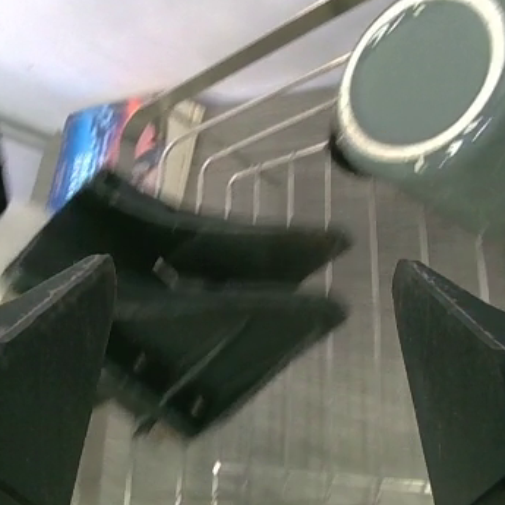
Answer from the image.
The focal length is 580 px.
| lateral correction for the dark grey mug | Right by 7 cm. |
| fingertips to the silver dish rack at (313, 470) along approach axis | 1 cm. |
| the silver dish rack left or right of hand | Right. |
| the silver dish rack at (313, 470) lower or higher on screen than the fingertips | Lower. |
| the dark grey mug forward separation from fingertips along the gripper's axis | 7 cm. |
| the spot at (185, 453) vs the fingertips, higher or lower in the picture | Lower. |
